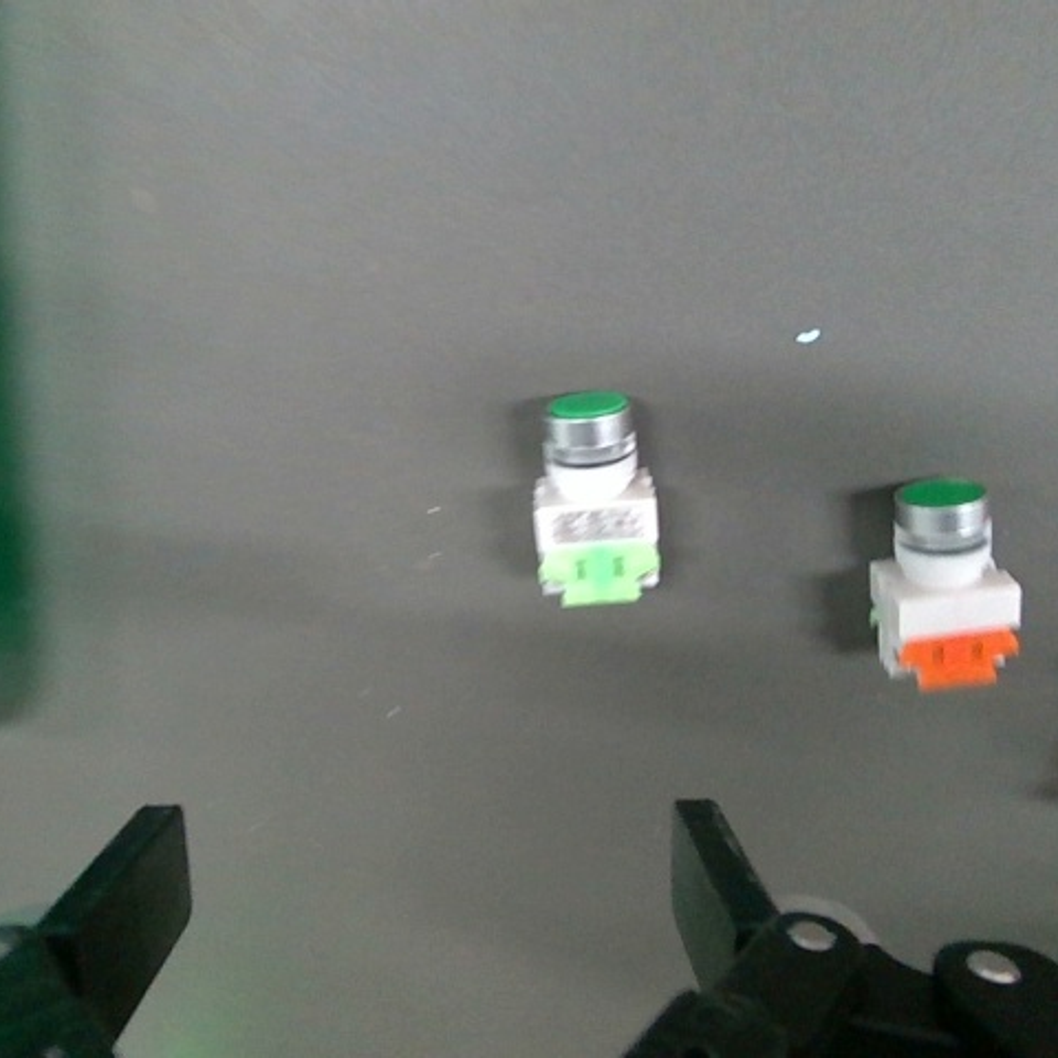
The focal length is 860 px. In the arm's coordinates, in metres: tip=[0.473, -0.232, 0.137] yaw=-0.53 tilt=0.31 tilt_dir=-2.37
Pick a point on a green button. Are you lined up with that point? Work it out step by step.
Green button: pixel (596, 503)
Where the gripper would land: (490, 557)
Offset right in the image ~ 0.035 m
Offset up in the image ~ 0.030 m
Image right, in the arm's axes = (cos(yaw), sin(yaw)) = (cos(-0.53), sin(-0.53)) = (0.863, -0.506)
Image up, in the arm's axes = (-sin(yaw), cos(yaw)) = (0.506, 0.863)
Move = offset right * image right + offset up * image up = 0.035 * (0.863, -0.506) + 0.030 * (0.506, 0.863) = (0.045, 0.008) m
Goal = tip + move = (0.473, -0.232) + (0.045, 0.008) = (0.518, -0.224) m
Length of the move = sqrt(0.045**2 + 0.008**2) = 0.046 m
Lined up (within 0.02 m)? 0.046 >= 0.02, so no
